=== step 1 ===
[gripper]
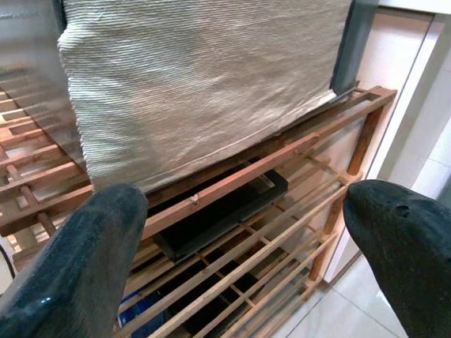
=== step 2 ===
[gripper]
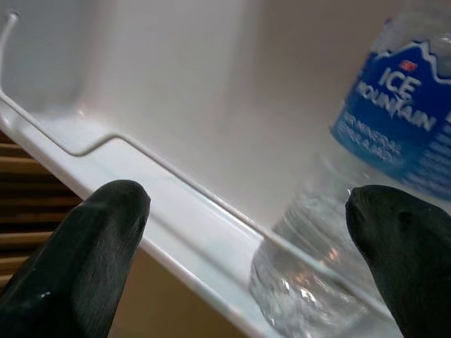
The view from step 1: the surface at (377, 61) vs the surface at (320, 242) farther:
surface at (320, 242)
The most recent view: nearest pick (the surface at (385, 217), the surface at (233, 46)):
surface at (385, 217)
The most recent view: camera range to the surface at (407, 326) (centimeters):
7.6
